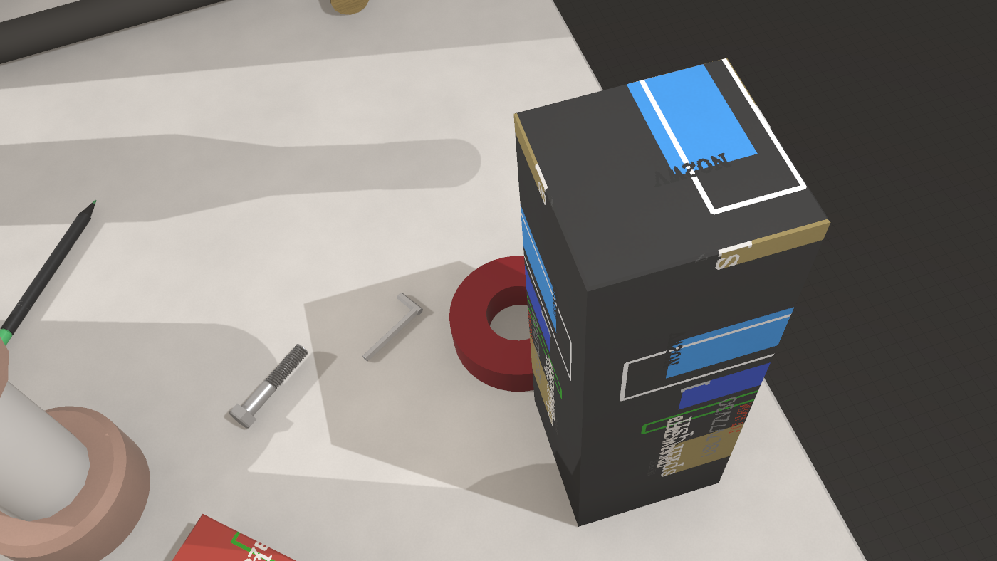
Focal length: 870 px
Operator: the pen near x=45, y=274 further from lens than the box near x=656, y=278
Write 1 for yes and 0 for no.
Robot: 1
Operator: Assess if point x=469, y=68 is at a larger distance from the camera than point x=746, y=441. Write 1 for yes and 0 for no.
Robot: 1
Operator: Could you estimate how far the bolt near x=267, y=387 is from the camera? No need to be exact. Reply in plain English.
Robot: Approximately 44 cm.
Operator: Estimate depth: point x=296, y=411. No need to be exact. Reply in plain English.
Robot: Approximately 44 cm.
Operator: So how far away from us is point x=172, y=6 in this picture? No need to be exact. Reply in plain English.
Robot: That's 60 cm.
Operator: Hey, which is nearer the camera, point x=705, y=431 or point x=483, y=346? Reply in plain English.
Robot: Point x=705, y=431 is nearer the lens.
Operator: From the camera, how far is point x=743, y=106? No need to be exact. Reply in plain English.
Robot: About 26 cm from the camera.
Operator: What is the true 3D distance from the box near x=656, y=278 to the bolt near x=267, y=387? No need to be exact. Reply in plain English.
Robot: Somewhere around 26 cm.
